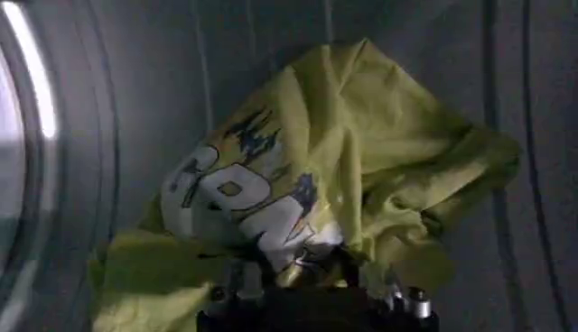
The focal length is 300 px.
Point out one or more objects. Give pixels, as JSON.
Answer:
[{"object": "steel drum", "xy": [108, 108]}]

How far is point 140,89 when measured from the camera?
217mm

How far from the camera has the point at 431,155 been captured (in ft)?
0.66

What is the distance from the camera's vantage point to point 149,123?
0.721ft
